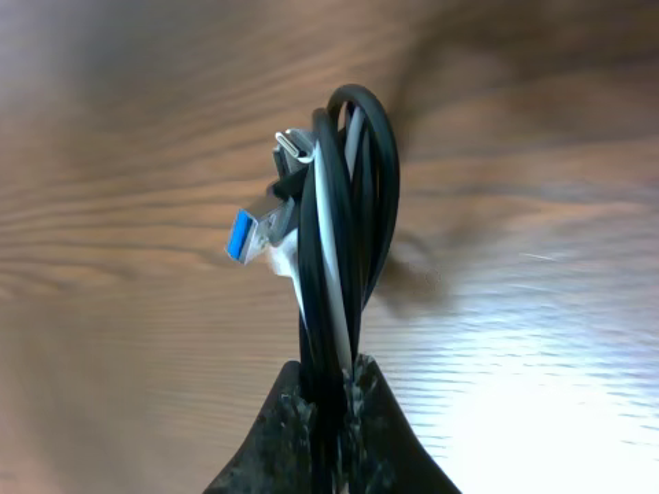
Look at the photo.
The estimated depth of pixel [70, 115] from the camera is 30.1 cm.
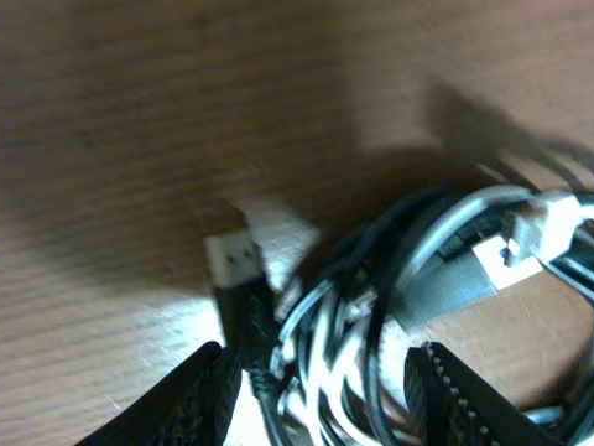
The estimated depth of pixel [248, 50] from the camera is 9.4 cm.
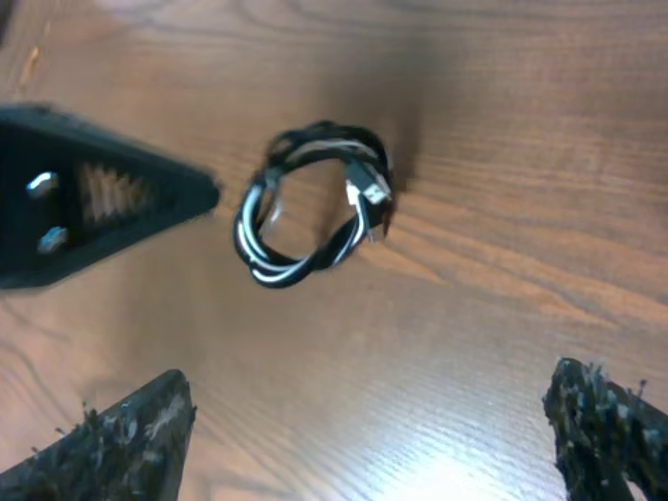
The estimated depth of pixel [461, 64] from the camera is 34.1 cm.
